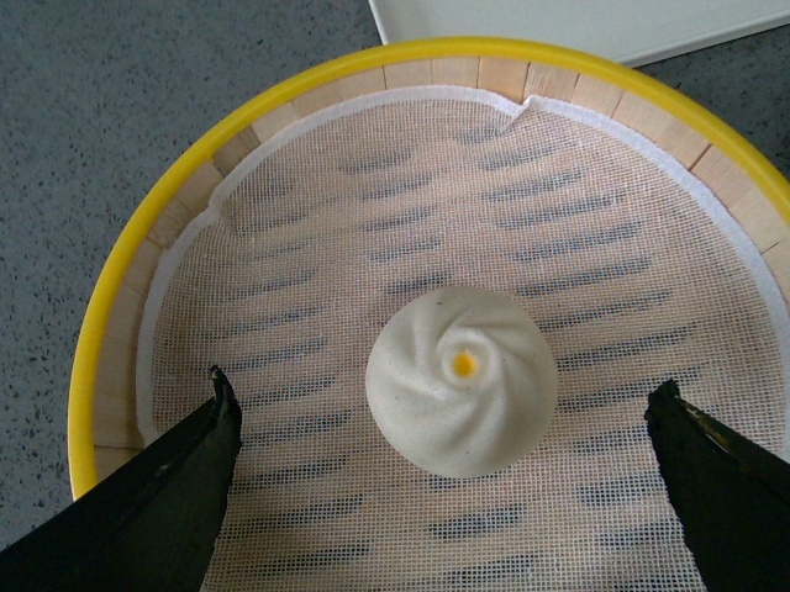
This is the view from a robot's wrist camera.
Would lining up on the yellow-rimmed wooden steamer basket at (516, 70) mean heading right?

Yep.

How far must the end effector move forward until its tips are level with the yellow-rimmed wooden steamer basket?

11.2 centimeters.

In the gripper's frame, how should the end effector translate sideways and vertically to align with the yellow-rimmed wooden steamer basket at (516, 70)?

Right 3.3 centimeters and up 5.2 centimeters.

